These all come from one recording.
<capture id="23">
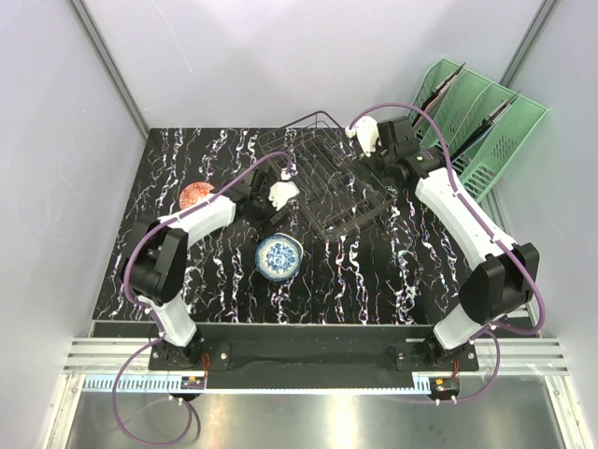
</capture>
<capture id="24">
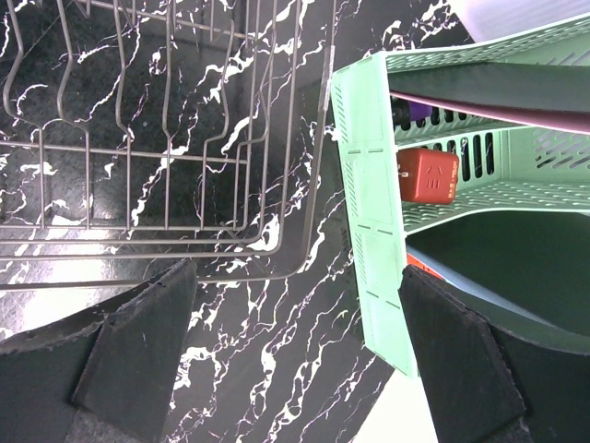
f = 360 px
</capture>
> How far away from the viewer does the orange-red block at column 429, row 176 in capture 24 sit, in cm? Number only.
37.6
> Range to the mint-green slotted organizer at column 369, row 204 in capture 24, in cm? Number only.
37.2
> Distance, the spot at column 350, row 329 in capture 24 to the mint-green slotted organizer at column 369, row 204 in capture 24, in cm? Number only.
16.4
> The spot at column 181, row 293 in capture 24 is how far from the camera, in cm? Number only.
13.2
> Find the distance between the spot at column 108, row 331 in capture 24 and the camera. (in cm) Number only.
8.2
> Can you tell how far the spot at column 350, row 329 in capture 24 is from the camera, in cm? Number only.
44.2
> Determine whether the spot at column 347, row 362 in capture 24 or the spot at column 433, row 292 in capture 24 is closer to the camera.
spot at column 433, row 292 in capture 24
